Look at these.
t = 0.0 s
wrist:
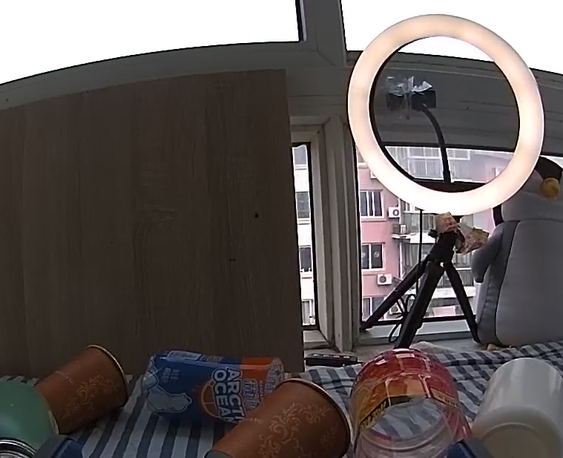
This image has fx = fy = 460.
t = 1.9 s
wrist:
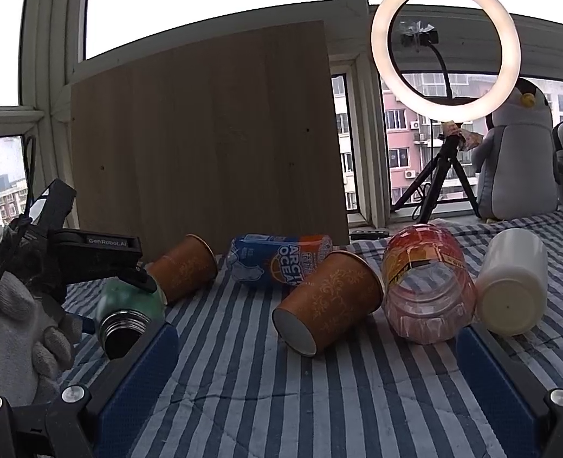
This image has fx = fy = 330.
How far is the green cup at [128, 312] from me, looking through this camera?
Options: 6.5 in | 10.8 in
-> 10.8 in
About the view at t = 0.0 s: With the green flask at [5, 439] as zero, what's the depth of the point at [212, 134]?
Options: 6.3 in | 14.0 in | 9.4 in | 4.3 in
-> 14.0 in
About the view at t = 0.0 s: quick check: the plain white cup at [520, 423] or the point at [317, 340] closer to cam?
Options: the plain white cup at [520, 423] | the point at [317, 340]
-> the plain white cup at [520, 423]
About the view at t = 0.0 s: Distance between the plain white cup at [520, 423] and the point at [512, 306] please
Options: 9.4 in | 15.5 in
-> 15.5 in
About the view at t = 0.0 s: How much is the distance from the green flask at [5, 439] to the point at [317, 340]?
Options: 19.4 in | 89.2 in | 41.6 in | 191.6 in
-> 19.4 in
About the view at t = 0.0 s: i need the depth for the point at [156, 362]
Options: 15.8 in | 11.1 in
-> 15.8 in
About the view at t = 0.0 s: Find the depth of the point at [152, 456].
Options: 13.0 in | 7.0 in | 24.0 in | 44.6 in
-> 13.0 in
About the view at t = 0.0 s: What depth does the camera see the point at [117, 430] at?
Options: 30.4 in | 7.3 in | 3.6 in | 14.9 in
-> 14.9 in
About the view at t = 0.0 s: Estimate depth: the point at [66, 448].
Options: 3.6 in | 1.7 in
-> 3.6 in
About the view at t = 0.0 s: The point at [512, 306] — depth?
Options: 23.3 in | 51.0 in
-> 23.3 in
